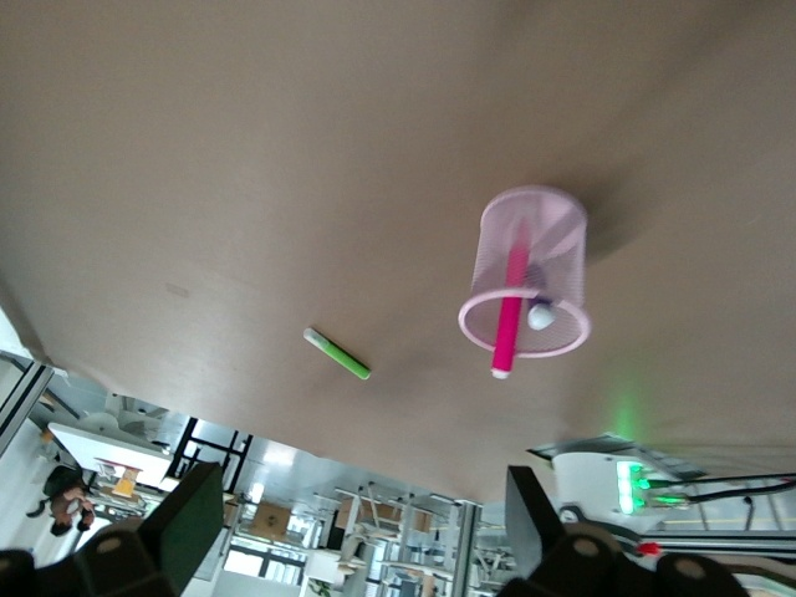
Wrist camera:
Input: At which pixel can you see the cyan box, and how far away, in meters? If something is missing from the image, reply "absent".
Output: absent
Input: Distance between end-effector fingertips and the holder? If something is missing from the image, reply "absent".
Output: ~0.215 metres
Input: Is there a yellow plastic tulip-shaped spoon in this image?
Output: no
